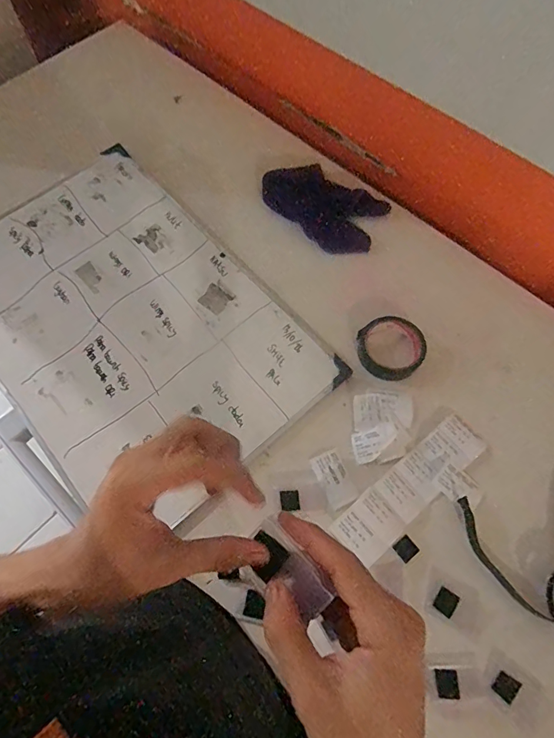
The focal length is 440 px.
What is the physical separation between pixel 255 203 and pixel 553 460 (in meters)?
0.605

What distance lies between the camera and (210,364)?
2.083 feet

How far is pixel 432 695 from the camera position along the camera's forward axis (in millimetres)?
481

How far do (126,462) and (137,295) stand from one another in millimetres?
453

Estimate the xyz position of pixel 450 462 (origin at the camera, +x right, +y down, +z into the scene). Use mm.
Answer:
(230, 124, 582)

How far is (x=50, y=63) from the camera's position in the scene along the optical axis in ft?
2.858

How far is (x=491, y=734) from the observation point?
471 mm

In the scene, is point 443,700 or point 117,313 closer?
point 443,700

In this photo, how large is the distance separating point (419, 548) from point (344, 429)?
0.173 m

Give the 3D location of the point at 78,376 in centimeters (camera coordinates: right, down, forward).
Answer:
(-28.4, 1.1, 62.9)

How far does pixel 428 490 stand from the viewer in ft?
1.872

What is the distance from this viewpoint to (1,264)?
0.686m

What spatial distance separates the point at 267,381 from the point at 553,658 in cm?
46.5

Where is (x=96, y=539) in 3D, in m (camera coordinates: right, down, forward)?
(-0.107, 0.101, 0.261)

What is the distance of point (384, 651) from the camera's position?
9.06 inches

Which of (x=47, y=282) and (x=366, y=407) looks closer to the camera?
(x=366, y=407)

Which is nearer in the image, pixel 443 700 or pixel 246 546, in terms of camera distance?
pixel 246 546

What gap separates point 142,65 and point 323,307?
60.7cm

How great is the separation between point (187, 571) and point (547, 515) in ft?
1.625

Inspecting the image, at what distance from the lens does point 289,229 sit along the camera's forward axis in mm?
736

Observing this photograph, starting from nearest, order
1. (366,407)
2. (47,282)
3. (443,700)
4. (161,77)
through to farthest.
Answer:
(443,700) < (366,407) < (47,282) < (161,77)

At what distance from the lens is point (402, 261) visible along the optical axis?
0.699 metres

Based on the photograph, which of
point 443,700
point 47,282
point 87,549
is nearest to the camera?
point 87,549
